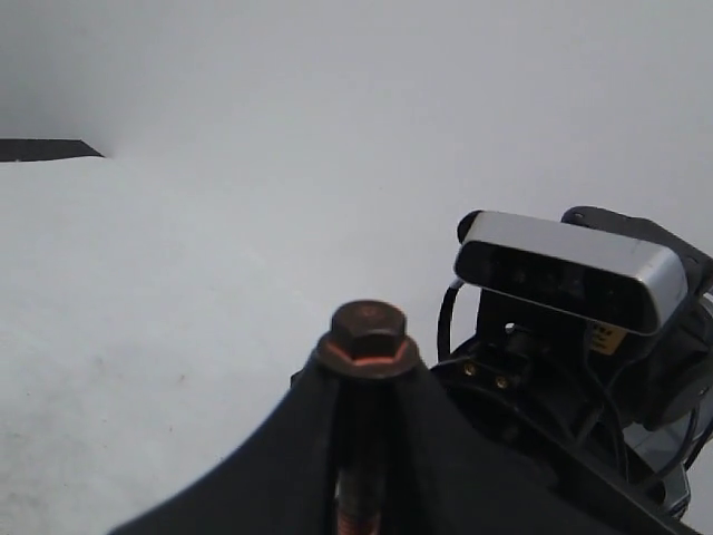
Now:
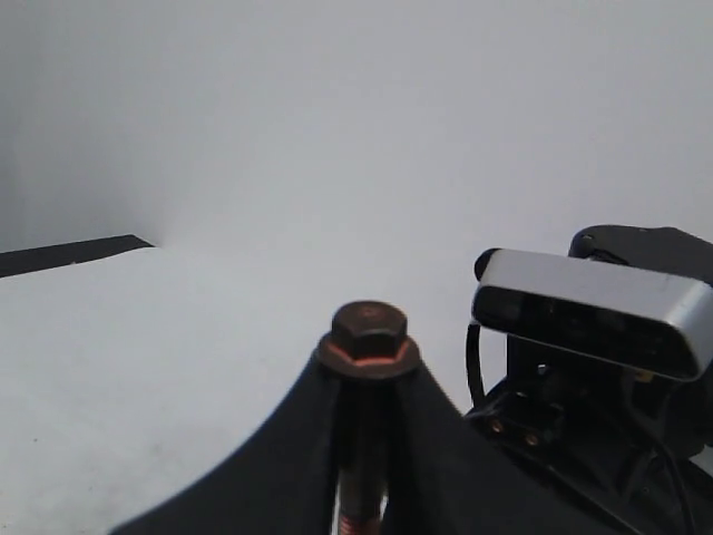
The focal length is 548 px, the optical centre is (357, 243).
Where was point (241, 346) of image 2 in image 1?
[189, 271]
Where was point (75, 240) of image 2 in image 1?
[16, 137]
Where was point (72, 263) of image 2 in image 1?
[16, 161]
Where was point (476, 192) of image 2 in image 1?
[446, 151]
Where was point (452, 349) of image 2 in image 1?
[398, 301]
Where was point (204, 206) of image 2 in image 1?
[163, 122]
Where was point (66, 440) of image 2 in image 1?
[3, 343]
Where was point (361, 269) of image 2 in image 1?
[320, 211]
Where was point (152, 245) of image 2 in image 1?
[100, 155]
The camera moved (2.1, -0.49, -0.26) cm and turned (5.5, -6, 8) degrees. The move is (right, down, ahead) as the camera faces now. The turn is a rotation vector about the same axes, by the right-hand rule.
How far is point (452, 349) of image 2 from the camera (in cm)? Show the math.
Same point in image 1: (398, 301)
Lens distortion: small
Without the rotation = (398, 301) rotated by (-5.5, 6, -8) degrees = (469, 345)
Parallax in x = 469 - 452 = 17 px
Pixels from centre = 469 - 357 = 112 px
Depth = (focal length * move right - pixels from centre * move ahead) / parallax = (548 * 2.1 - 112 * (-0.26)) / 17 = (1150.8 - (-29.12)) / 17 = 1179.92 / 17 = 69.4 cm
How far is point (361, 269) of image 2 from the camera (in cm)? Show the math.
Same point in image 1: (320, 211)
Lens distortion: small
Without the rotation = (320, 211) rotated by (-5.5, 6, -8) degrees = (377, 265)
Parallax in x = 377 - 361 = 16 px
Pixels from centre = 377 - 357 = 20 px
Depth = (focal length * move right - pixels from centre * move ahead) / parallax = (548 * 2.1 - 20 * (-0.26)) / 16 = (1150.8 - (-5.2)) / 16 = 1156 / 16 = 72.2 cm
